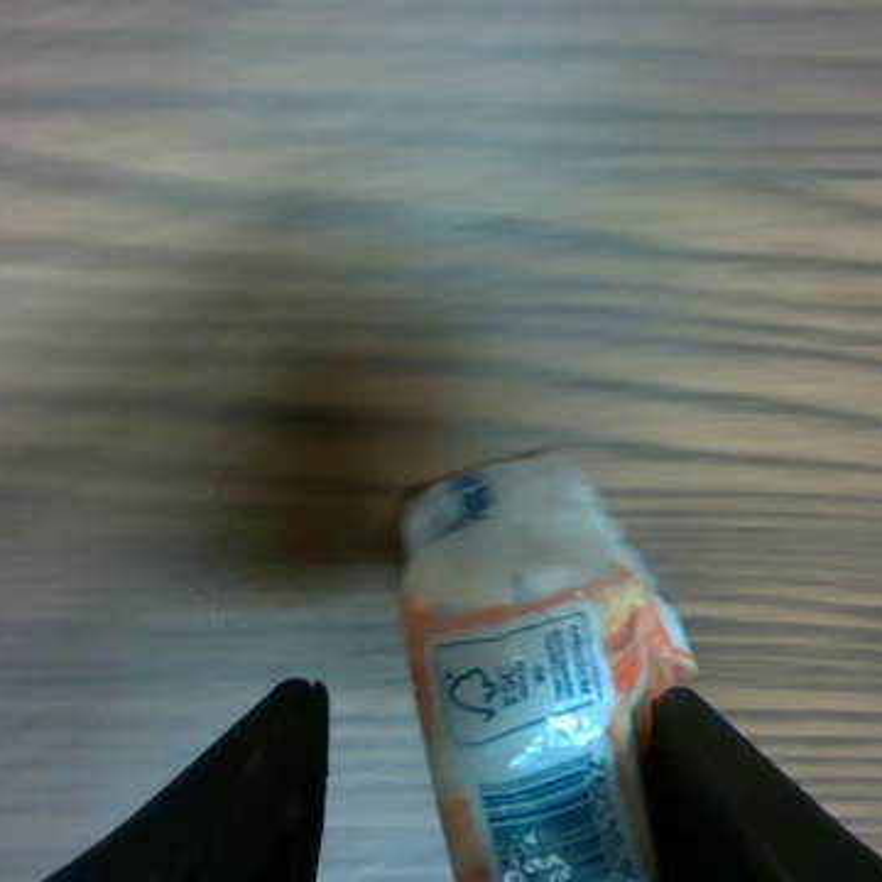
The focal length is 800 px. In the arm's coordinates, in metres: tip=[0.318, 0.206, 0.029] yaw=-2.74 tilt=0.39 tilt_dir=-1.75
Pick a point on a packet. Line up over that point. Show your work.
Packet: pixel (547, 650)
Where the gripper would land: (493, 729)
Offset right in the image ≈ 0.003 m
Offset up in the image ≈ 0.015 m
Image right, in the arm's axes = (cos(yaw), sin(yaw)) = (cos(-2.74), sin(-2.74)) = (-0.920, -0.391)
Image up, in the arm's axes = (-sin(yaw), cos(yaw)) = (0.391, -0.920)
Move = offset right × image right + offset up × image up = 0.003 × (-0.920, -0.391) + 0.015 × (0.391, -0.920) = (0.003, -0.015) m
New position = tip + move = (0.318, 0.206) + (0.003, -0.015) = (0.321, 0.191) m
Distance to move = √(0.003² + (-0.015)²) = 0.015 m
Lined up already (within 0.02 m)? 0.015 < 0.02, so yes
